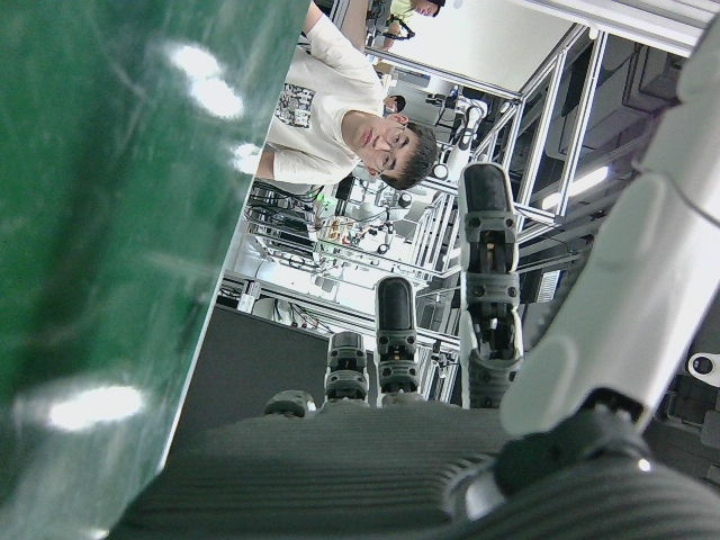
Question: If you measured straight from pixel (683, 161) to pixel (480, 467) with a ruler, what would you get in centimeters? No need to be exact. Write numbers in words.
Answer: Five centimetres

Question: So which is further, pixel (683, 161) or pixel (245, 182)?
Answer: Pixel (245, 182)

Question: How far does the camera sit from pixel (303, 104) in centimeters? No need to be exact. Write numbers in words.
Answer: One hundred fifty-three centimetres

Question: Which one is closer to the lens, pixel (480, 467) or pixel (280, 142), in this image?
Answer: Pixel (480, 467)

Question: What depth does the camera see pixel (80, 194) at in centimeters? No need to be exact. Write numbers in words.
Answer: Nine centimetres

